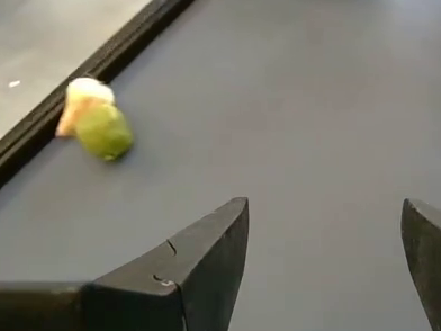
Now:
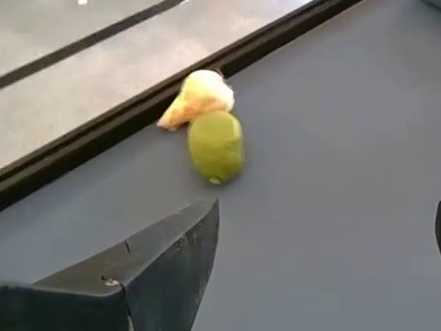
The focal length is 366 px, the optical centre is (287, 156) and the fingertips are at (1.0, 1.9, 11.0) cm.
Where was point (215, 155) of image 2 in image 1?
[99, 136]
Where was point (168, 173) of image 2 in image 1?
[75, 167]
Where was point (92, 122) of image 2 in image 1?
[2, 145]
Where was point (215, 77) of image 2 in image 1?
[89, 81]
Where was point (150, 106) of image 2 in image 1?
[46, 122]
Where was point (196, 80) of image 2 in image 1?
[73, 87]
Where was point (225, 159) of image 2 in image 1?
[108, 136]
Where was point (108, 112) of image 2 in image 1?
[13, 137]
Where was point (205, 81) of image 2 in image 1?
[79, 85]
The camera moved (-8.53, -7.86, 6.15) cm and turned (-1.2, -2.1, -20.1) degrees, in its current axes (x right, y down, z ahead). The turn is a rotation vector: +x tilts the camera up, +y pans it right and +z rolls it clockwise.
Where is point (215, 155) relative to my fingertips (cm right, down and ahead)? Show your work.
In image 1: (99, 136)
Lens distortion: small
Corrected for the turn = (99, 136) rotated by (1.2, 2.1, 20.1) degrees = (134, 69)
Shift in y = 69 - 155 = -86 px
Pixels from centre = 69 - 156 = -87 px
Depth = (focal length × move down - pixels from centre × move ahead) / shift = (366 × (-7.86) - (-87) × 6.15) / (-86) = (-2876.76 - (-535.05)) / (-86) = -2341.71 / (-86) = 27.2 cm
Right of the camera = (x - centre x) × depth / focal length = (215 - 287) × 27.2 / 366 = -5.4 cm
Down from the camera = (y - centre y) × depth / focal length = (155 - 156) × 27.2 / 366 = -0.1 cm
From the fingertips = (right, down, depth) - fingertips = (-5.4, -0.1, 27.2) - (1.0, 1.9, 11.0) = (-6.4, -2.0, 16.2) cm
Is that point where the fingertips would close? no
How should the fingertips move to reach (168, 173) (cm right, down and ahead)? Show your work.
In image 1: (75, 167)
Lens distortion: small
Corrected for the turn = (75, 167) rotated by (1.2, 2.1, 20.1) degrees = (102, 89)
Shift in y = 89 - 173 = -84 px
Pixels from centre = 89 - 156 = -67 px
Depth = (focal length × move down - pixels from centre × move ahead) / shift = (366 × (-7.86) - (-67) × 6.15) / (-84) = (-2876.76 - (-412.05)) / (-84) = -2464.71 / (-84) = 29.3 cm
Right of the camera = (x - centre x) × depth / focal length = (168 - 287) × 29.3 / 366 = -9.5 cm
Down from the camera = (y - centre y) × depth / focal length = (173 - 156) × 29.3 / 366 = 1.4 cm
From the fingertips = (right, down, depth) - fingertips = (-9.5, 1.4, 29.3) - (1.0, 1.9, 11.0) = (-10.5, -0.5, 18.3) cm
Is that point where the fingertips would close? no
